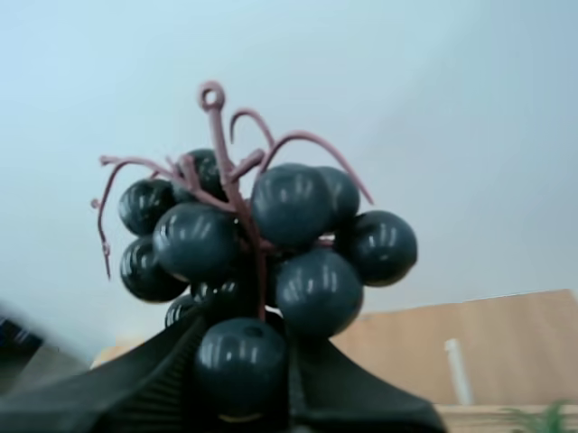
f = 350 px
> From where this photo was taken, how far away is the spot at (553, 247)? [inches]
~16.1 inches
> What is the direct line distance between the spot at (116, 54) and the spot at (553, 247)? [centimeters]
~51.1 centimeters
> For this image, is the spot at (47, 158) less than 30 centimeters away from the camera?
Nope
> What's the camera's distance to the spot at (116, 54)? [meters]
~0.315 meters
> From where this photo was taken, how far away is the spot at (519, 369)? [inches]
~15.8 inches
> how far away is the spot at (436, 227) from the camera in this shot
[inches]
~16.2 inches
